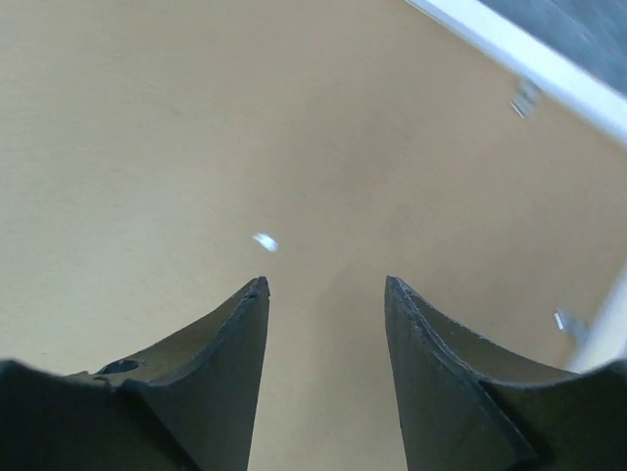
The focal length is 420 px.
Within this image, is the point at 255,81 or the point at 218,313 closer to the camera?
the point at 218,313

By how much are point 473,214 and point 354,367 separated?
0.102 meters

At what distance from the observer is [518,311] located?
21.9 cm

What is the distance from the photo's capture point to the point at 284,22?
0.229m

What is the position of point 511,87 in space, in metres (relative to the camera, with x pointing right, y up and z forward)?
(0.109, 0.081, 0.227)

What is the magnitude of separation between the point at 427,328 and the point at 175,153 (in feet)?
0.572

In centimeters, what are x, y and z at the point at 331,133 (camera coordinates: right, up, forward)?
(1.0, 5.4, 22.5)

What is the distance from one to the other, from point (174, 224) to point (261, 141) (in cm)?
6.2

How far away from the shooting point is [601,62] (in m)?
0.228

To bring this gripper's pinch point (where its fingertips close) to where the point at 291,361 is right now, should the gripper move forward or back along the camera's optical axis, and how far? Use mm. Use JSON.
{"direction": "forward", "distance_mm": 68}

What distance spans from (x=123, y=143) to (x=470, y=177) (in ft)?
0.604

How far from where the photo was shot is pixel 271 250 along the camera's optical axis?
8.71 inches

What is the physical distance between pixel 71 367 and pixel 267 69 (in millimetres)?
184

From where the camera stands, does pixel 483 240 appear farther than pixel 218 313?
Yes

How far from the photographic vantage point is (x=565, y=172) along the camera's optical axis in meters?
0.224

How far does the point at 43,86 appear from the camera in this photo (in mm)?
226

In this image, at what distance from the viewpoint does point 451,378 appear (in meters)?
0.067

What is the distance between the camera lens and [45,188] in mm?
222

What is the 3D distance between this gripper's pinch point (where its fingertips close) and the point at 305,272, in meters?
0.072

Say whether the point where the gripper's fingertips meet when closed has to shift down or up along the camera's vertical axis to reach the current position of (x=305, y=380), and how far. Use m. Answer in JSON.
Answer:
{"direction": "down", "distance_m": 0.056}

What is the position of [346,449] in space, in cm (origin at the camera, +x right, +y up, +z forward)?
(1.7, -10.9, 21.4)

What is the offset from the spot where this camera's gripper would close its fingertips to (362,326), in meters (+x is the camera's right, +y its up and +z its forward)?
(0.021, -0.029, 0.069)

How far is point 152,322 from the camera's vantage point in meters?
0.218
